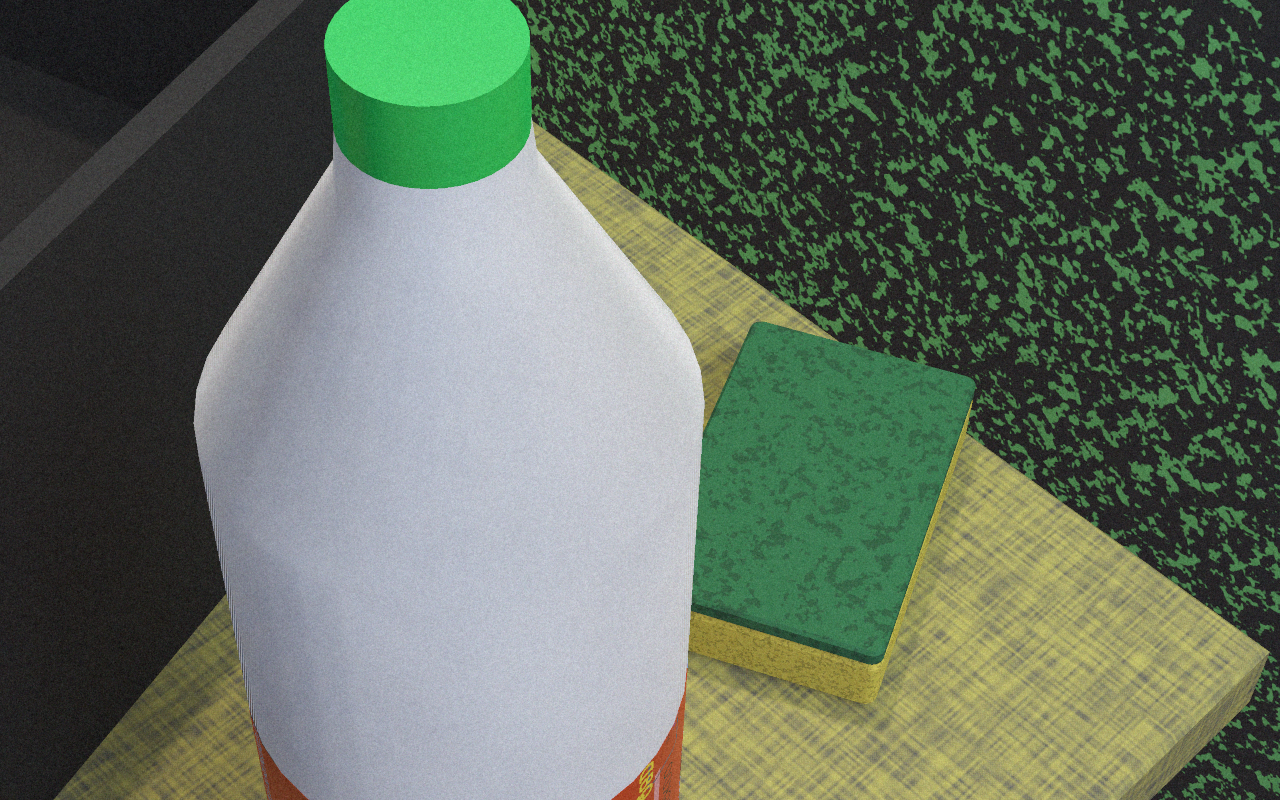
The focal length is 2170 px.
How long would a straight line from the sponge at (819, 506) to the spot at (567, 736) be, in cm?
25.1 centimeters

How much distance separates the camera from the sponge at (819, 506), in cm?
62.7 centimeters

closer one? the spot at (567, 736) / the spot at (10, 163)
the spot at (567, 736)

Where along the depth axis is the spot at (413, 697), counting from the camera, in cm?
36.8 centimeters

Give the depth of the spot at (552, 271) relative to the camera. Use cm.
33.8 centimeters

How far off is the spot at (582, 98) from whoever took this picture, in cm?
98.9 centimeters

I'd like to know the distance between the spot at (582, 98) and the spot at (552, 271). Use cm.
66.2 centimeters

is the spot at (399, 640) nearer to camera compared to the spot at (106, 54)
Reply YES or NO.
YES

